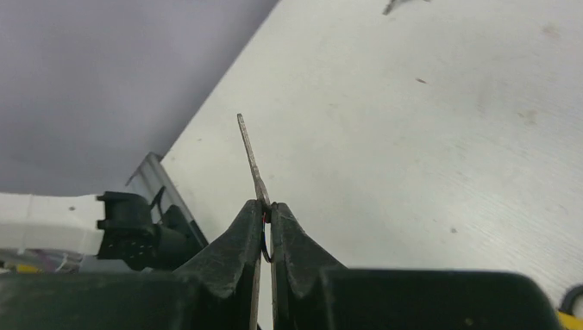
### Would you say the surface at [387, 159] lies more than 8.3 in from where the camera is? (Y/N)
Y

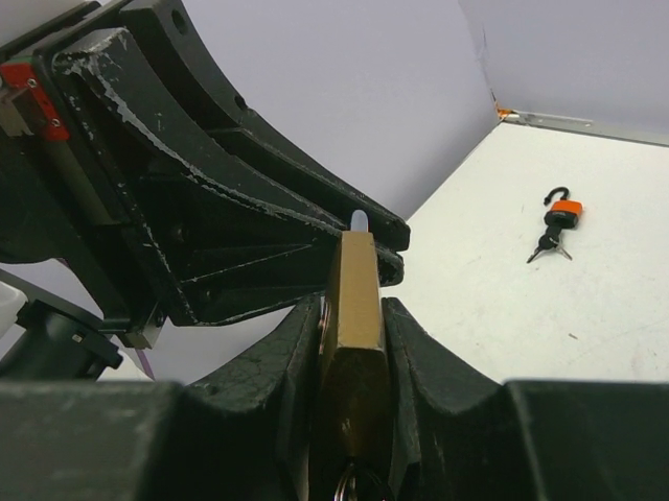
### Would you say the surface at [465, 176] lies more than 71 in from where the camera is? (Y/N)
N

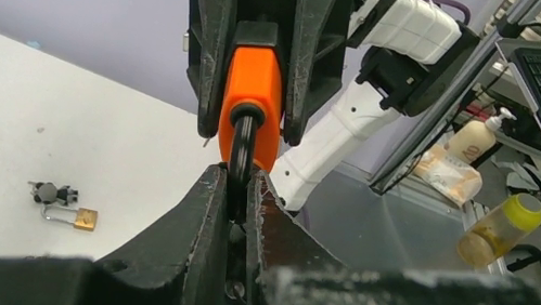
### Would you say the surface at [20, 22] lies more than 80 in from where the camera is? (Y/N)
N

